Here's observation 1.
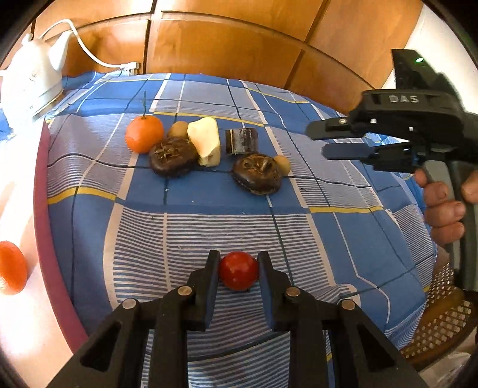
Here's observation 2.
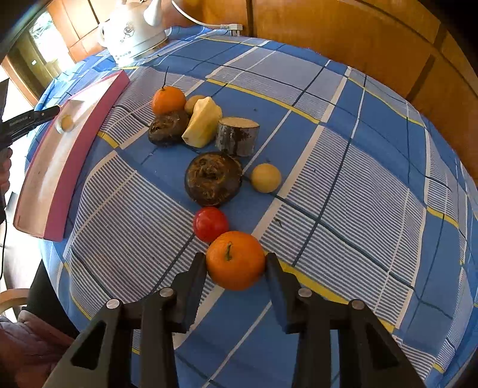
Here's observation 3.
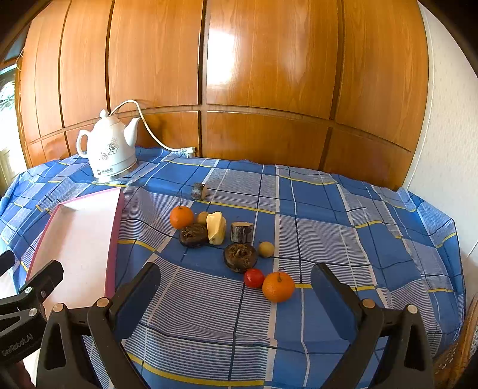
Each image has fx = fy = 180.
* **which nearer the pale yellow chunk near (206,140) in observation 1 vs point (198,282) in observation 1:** point (198,282) in observation 1
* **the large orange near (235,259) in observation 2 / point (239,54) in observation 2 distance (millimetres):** 327
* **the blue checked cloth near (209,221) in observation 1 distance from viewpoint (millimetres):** 143
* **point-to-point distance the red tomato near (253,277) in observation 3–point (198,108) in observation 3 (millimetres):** 489
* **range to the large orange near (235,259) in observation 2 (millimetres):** 103
